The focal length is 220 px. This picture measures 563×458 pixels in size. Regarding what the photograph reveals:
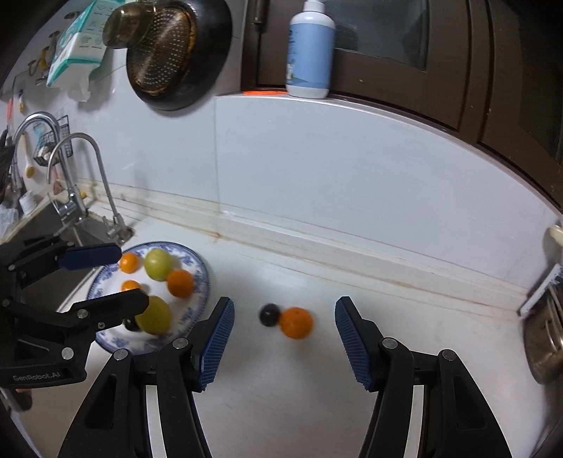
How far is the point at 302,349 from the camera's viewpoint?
0.803 ft

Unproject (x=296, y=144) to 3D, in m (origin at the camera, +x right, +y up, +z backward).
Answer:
(0.016, 0.131, -0.271)

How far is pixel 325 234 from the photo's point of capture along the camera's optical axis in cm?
34.2

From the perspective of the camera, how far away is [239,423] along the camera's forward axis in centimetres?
16.6

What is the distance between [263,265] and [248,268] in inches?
0.98

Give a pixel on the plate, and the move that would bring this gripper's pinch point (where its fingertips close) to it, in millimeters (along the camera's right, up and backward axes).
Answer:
(200, 282), offset (-124, -22, -167)

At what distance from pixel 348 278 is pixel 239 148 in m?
0.27

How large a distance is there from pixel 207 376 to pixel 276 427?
0.570ft

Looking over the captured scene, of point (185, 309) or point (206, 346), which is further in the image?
point (185, 309)

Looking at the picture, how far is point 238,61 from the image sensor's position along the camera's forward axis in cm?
25.0

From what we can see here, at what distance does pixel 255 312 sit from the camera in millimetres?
281

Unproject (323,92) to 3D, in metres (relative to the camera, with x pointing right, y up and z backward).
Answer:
(0.052, 0.199, -0.237)

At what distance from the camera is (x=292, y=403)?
18.9cm

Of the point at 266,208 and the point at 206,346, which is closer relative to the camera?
the point at 206,346

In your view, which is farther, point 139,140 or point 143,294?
point 139,140

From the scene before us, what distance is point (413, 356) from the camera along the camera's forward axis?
6.7 cm

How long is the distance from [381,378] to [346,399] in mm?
189

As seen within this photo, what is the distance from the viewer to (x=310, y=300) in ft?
1.00
